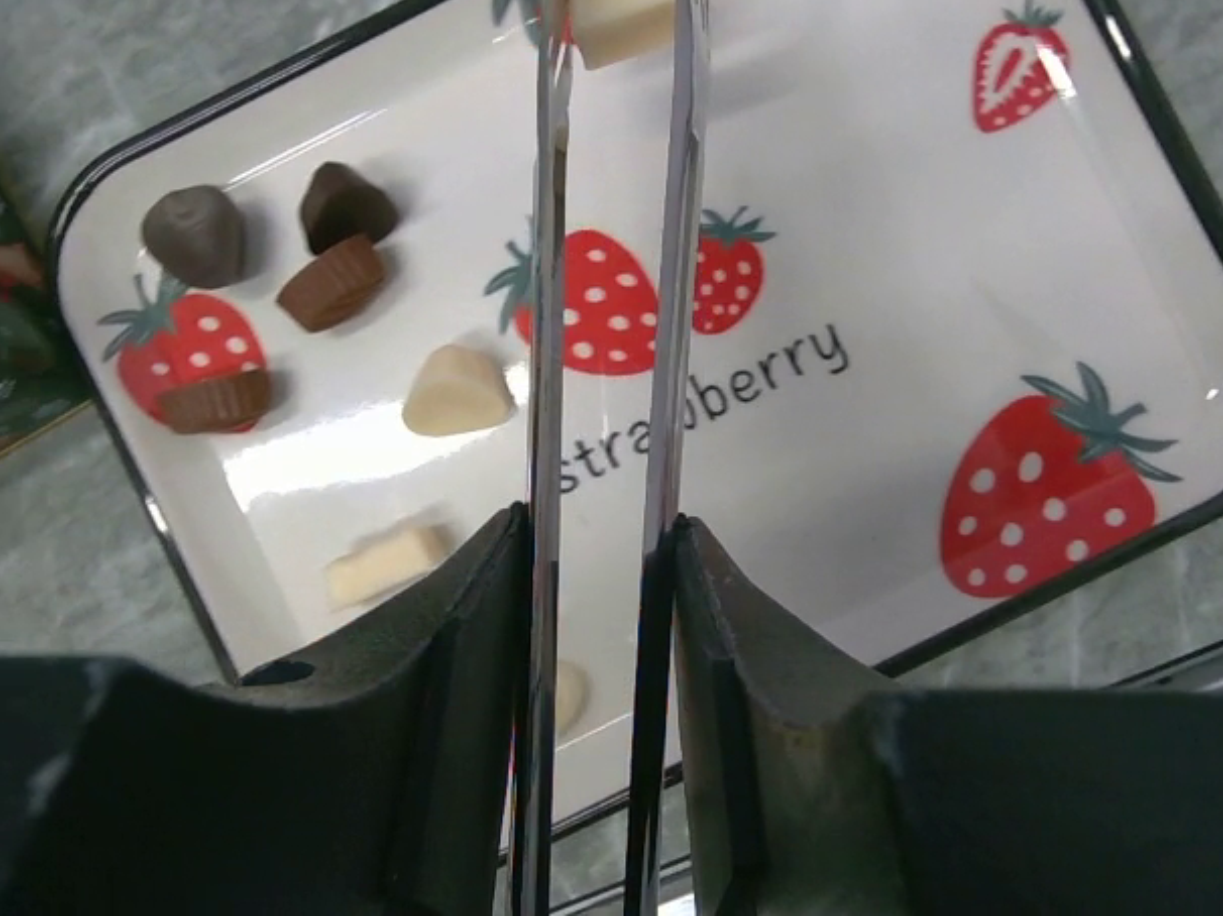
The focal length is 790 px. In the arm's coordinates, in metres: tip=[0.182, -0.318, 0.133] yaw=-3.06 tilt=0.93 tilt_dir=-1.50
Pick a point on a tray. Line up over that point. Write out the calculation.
Tray: pixel (1183, 251)
Going straight down, the gripper lands at: (611, 508)
Error right in the picture ≈ 0.186 m
Error up in the picture ≈ 0.087 m
Picture right, in the arm's axes = (cos(yaw), sin(yaw)) = (cos(-3.06), sin(-3.06)) = (-0.997, -0.082)
Picture up, in the arm's axes = (-sin(yaw), cos(yaw)) = (0.082, -0.997)
Move = error right × picture right + error up × picture up = 0.186 × (-0.997, -0.082) + 0.087 × (0.082, -0.997) = (-0.178, -0.102) m
Goal = tip + move = (0.182, -0.318) + (-0.178, -0.102) = (0.004, -0.420) m
Length of the move = √((-0.178)² + (-0.102)²) = 0.205 m
Already lined up (within 0.02 m)? 0.205 ≥ 0.02, so no
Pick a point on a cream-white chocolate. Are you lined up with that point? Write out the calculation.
Cream-white chocolate: pixel (622, 9)
Going straight down, the gripper lands at: (611, 508)
Error right in the picture ≈ 0.001 m
Error up in the picture ≈ 0.112 m
Picture right, in the arm's axes = (cos(yaw), sin(yaw)) = (cos(-3.06), sin(-3.06)) = (-0.997, -0.082)
Picture up, in the arm's axes = (-sin(yaw), cos(yaw)) = (0.082, -0.997)
Move = error right × picture right + error up × picture up = 0.001 × (-0.997, -0.082) + 0.112 × (0.082, -0.997) = (0.008, -0.112) m
Goal = tip + move = (0.182, -0.318) + (0.008, -0.112) = (0.190, -0.430) m
Length of the move = √(0.008² + (-0.112)²) = 0.112 m
Lined up (within 0.02 m)? 0.112 ≥ 0.02, so no
